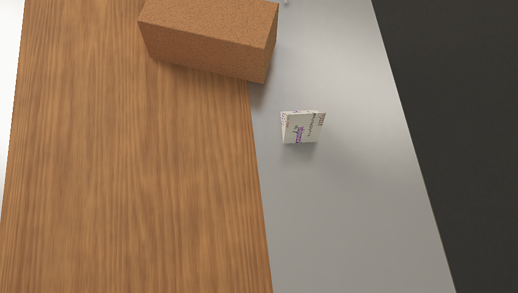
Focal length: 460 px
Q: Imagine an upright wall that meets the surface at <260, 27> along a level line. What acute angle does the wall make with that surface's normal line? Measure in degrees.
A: about 0°
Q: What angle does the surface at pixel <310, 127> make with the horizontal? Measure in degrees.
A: about 90°
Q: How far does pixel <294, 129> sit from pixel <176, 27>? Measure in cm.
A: about 17 cm
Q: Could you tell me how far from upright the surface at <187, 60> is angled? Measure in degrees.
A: about 0°
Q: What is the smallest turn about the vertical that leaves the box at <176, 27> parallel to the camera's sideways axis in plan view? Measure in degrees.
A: about 15°
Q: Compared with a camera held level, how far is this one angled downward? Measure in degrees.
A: about 66°
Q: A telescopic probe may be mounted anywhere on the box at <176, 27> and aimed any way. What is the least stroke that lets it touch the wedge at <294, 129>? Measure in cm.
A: about 4 cm
